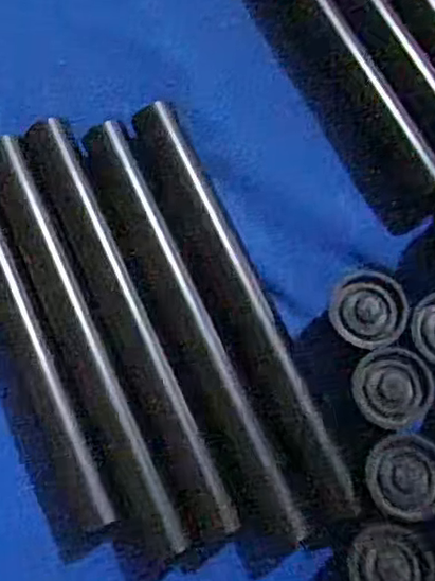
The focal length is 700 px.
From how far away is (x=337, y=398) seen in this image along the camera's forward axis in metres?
0.33

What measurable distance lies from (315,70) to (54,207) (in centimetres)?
15.8

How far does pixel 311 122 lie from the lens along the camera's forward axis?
1.240 feet

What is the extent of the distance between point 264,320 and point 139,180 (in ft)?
0.31

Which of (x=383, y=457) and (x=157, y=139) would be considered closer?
(x=383, y=457)

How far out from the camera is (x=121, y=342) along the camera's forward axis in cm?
34.3

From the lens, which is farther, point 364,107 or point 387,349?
point 364,107

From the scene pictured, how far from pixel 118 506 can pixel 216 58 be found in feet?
0.80

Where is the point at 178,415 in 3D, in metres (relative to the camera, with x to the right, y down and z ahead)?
(-0.019, 0.058, 0.331)

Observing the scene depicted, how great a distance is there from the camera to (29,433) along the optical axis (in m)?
0.34

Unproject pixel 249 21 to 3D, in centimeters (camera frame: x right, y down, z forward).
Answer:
(1.8, -15.1, 38.5)

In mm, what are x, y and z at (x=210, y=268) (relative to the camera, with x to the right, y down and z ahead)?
(-4, -11, 346)

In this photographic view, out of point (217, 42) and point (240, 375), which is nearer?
point (240, 375)

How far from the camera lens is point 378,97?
0.36 m

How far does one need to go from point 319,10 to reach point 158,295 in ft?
0.58

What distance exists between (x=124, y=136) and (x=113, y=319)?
0.314 feet

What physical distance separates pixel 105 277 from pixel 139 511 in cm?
11.2

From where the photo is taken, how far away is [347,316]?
32.9 cm

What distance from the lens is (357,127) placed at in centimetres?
36.7

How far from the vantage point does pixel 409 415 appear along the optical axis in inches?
12.57

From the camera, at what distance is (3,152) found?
355 millimetres
